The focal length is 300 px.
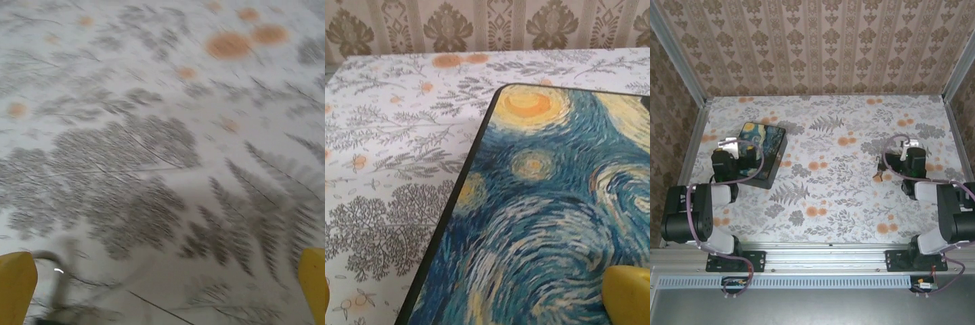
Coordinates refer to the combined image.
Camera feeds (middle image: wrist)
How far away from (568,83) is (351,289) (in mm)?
301

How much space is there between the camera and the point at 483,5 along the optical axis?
39.3 centimetres

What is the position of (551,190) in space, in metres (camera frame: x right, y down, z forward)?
(0.027, 0.012, 0.129)

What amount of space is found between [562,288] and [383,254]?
0.142m

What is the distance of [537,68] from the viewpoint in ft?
1.236

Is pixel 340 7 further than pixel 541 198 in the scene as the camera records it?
Yes

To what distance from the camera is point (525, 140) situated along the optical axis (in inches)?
5.99

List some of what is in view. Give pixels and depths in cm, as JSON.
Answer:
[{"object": "flowery table", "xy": [368, 146], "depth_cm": 28.1}]

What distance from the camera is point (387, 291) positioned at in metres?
0.183

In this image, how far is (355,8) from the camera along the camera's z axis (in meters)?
0.394

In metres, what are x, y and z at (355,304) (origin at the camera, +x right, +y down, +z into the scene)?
(-0.082, 0.088, 0.177)

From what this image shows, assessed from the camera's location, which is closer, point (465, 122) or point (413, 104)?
point (465, 122)

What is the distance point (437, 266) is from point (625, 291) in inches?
2.38

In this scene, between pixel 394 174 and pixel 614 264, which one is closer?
pixel 614 264

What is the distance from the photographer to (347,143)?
0.286 m

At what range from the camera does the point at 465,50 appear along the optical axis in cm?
43.4

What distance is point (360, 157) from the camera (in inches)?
10.66

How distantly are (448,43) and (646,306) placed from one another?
417mm
